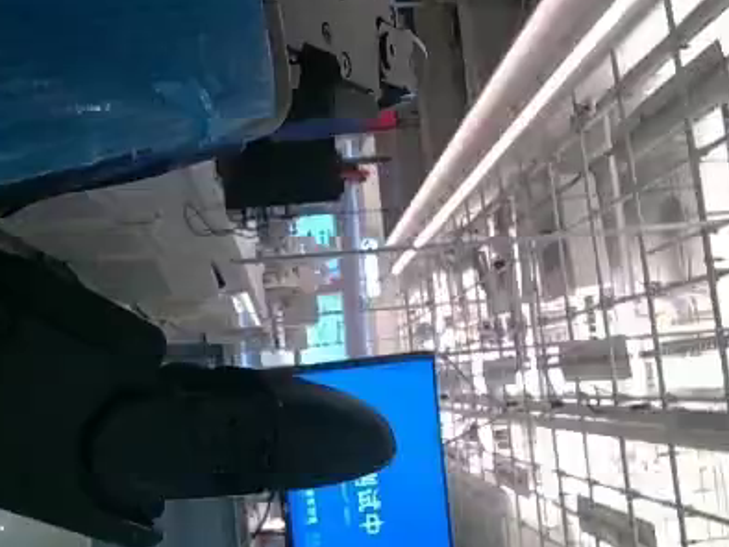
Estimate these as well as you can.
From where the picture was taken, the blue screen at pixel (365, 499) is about 1.4 metres away.
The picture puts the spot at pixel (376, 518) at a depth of 1.4 metres.
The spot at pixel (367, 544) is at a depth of 1.4 metres.
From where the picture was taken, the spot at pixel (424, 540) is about 1.4 metres away.
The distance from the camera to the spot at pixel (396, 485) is 1.4 metres.
